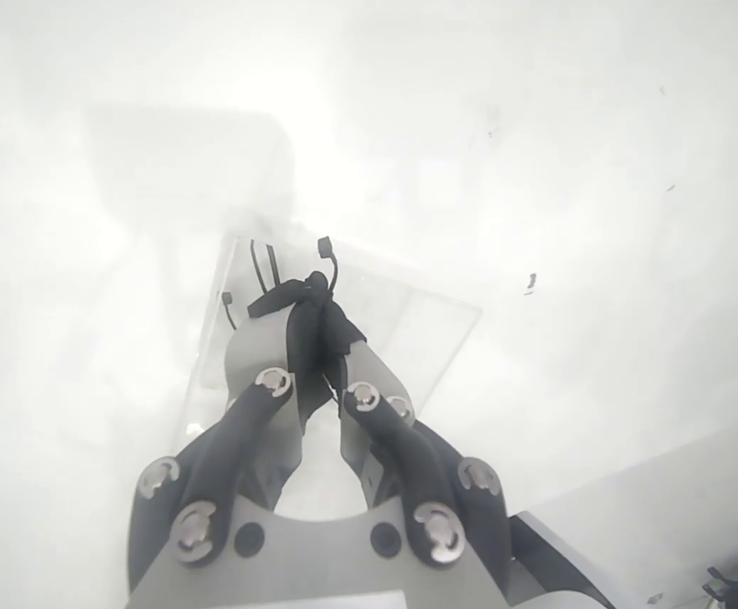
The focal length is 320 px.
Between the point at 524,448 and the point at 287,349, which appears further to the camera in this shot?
the point at 524,448

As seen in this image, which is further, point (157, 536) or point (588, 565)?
point (588, 565)

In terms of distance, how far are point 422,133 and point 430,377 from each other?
0.407 ft

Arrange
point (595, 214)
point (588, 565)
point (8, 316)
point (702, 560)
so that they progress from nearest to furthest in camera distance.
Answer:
1. point (8, 316)
2. point (595, 214)
3. point (588, 565)
4. point (702, 560)

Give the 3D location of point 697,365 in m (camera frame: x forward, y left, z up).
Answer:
(0.253, -0.221, -0.043)

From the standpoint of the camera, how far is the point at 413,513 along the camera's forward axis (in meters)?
0.062

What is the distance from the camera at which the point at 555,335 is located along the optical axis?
0.203 meters

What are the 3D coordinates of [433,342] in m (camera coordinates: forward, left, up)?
(0.179, -0.033, -0.021)

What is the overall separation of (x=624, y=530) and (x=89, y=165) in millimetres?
2684

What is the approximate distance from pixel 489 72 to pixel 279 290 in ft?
0.383

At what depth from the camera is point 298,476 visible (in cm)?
19.1

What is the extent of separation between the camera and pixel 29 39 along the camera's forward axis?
0.282ft

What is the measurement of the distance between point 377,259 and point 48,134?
130mm

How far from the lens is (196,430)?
0.156 metres

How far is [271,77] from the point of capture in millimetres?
110

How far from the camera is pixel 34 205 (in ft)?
0.329

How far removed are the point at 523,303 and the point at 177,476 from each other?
0.581ft

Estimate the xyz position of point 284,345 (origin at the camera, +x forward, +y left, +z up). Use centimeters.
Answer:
(10.2, 2.9, -1.4)

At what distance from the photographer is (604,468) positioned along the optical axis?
0.282m

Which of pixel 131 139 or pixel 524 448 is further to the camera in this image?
pixel 524 448

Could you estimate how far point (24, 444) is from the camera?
130 millimetres

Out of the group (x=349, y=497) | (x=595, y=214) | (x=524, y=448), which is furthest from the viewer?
(x=524, y=448)

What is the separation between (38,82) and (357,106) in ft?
0.349
